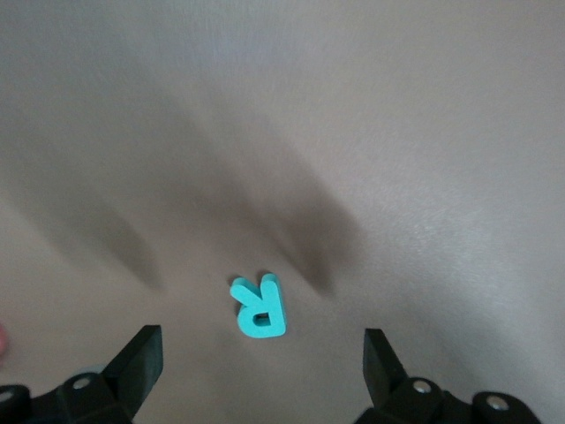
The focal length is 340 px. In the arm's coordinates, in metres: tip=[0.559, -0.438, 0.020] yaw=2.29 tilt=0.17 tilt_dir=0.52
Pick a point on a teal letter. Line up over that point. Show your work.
Teal letter: pixel (261, 320)
Going straight down, the gripper lands at: (267, 321)
Gap right in the image ≈ -0.003 m
Gap up in the image ≈ -0.002 m
Image right, in the arm's axes = (cos(yaw), sin(yaw)) = (cos(2.29), sin(2.29)) = (-0.659, 0.752)
Image up, in the arm's axes = (-sin(yaw), cos(yaw)) = (-0.752, -0.659)
Move = gap right × image right + gap up × image up = -0.003 × (-0.659, 0.752) + (-0.002) × (-0.752, -0.659) = (0.003, -0.001) m
Goal = tip + move = (0.559, -0.438) + (0.003, -0.001) = (0.562, -0.439) m
Length of the move = √(0.003² + (-0.001)²) = 0.003 m
Lined up already (within 0.02 m)? 0.003 < 0.02, so yes
